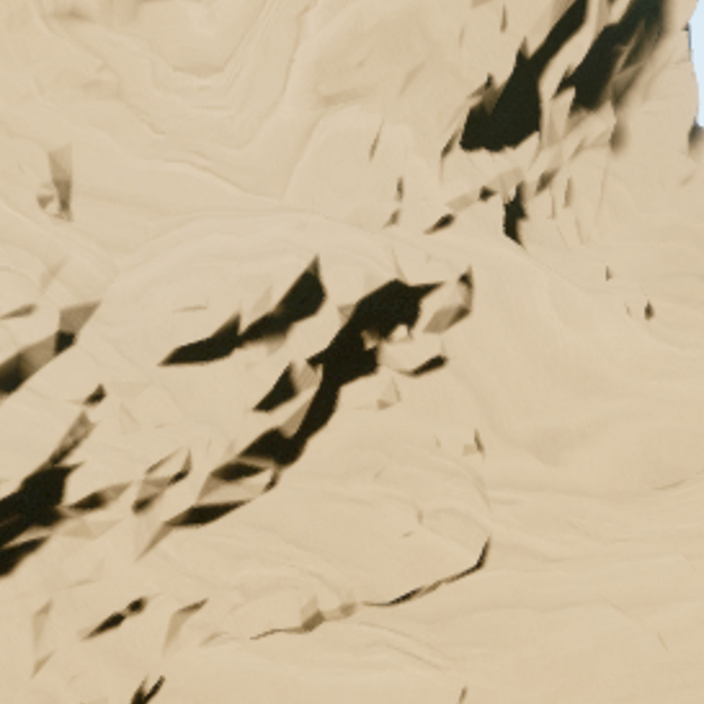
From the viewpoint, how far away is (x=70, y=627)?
16.0 metres

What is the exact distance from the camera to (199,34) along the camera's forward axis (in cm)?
2414

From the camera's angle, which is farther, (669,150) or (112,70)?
(669,150)

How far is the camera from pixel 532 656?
16103mm

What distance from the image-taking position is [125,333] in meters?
17.8

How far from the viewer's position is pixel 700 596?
16321mm

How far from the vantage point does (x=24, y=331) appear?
1680 cm

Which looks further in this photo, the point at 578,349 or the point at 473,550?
the point at 578,349

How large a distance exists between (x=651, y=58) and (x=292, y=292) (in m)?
12.8

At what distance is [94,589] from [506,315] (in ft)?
36.7

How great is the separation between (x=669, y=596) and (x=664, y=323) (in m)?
7.21

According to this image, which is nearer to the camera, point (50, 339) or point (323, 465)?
point (50, 339)

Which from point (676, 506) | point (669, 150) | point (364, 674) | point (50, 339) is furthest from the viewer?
point (669, 150)

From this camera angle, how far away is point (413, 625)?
16934 millimetres

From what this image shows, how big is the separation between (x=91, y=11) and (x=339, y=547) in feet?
51.8

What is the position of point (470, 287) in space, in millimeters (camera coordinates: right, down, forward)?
(2584, -1277, 19981)

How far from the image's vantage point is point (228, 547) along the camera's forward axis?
1749cm

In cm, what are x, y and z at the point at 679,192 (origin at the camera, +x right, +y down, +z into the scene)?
(857, -395, 2478)

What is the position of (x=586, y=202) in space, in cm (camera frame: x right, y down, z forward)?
(579, -352, 2314)

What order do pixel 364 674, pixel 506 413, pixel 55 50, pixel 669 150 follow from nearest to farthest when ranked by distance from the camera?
pixel 364 674
pixel 506 413
pixel 55 50
pixel 669 150

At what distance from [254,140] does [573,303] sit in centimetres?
872

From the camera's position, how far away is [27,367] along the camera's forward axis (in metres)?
16.8

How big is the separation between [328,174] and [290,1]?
4.49 meters
